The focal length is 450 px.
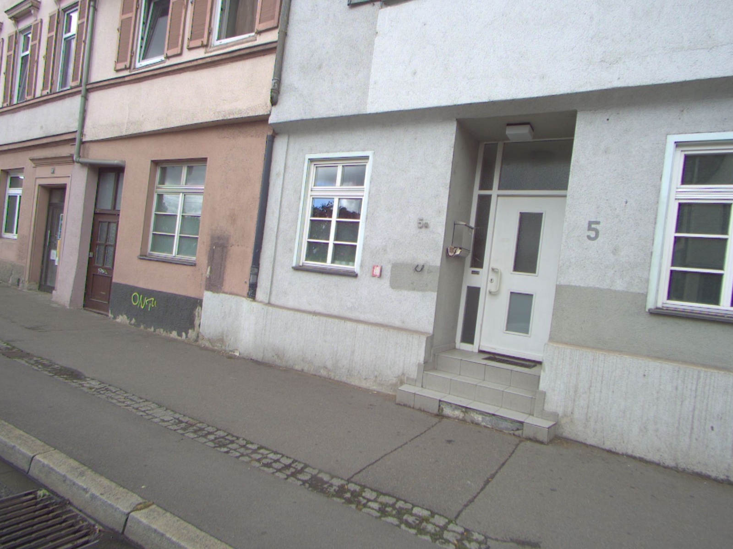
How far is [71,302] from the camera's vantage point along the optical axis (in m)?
9.69

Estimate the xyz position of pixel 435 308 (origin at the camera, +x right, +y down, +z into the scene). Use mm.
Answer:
(869, 407, 5661)

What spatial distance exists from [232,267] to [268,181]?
150 cm

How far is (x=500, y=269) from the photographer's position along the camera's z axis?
6.13m

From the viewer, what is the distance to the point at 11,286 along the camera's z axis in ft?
37.5

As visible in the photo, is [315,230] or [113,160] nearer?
[315,230]

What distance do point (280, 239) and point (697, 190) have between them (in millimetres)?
5257

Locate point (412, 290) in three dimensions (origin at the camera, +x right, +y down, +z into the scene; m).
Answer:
(0.60, 0.20, 5.81)

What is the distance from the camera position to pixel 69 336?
23.5 ft

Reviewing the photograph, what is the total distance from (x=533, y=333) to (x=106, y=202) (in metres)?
9.10

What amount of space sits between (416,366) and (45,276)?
33.9 ft

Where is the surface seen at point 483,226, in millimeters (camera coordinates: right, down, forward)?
(1899, -744, 7407)

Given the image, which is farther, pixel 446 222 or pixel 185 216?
pixel 185 216

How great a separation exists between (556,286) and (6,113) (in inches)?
577

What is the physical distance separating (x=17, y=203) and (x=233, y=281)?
888 cm

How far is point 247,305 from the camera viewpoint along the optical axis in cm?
714

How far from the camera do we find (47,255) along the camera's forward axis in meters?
11.1

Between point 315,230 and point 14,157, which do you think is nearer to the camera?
point 315,230

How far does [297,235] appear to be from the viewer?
6896 mm

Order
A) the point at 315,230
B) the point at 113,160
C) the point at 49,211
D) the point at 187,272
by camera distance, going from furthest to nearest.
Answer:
1. the point at 49,211
2. the point at 113,160
3. the point at 187,272
4. the point at 315,230

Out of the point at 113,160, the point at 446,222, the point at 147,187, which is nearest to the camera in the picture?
the point at 446,222

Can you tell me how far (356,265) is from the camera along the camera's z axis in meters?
6.39

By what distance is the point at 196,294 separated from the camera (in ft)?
25.5
